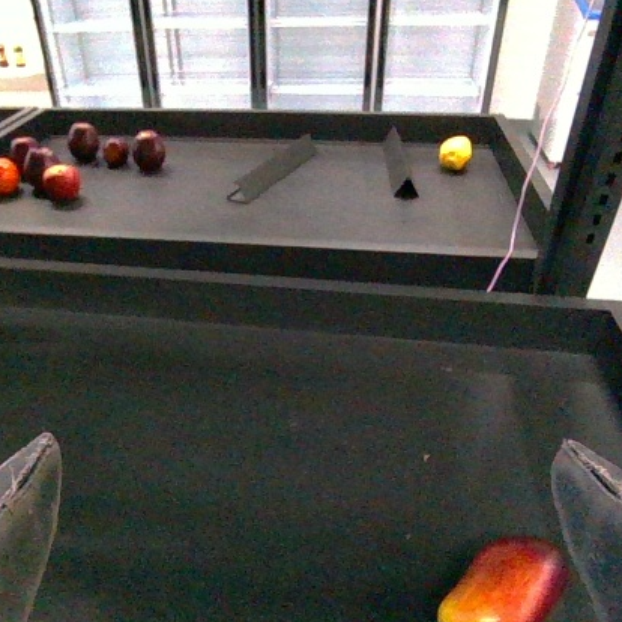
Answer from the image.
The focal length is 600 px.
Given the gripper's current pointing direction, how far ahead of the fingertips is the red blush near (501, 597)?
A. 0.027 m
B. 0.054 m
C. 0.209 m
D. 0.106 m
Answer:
C
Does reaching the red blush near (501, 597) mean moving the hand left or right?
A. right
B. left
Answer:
A
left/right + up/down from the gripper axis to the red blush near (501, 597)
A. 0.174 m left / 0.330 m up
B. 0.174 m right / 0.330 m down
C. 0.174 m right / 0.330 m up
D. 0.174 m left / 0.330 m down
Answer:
B
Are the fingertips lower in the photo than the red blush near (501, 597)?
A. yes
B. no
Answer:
B
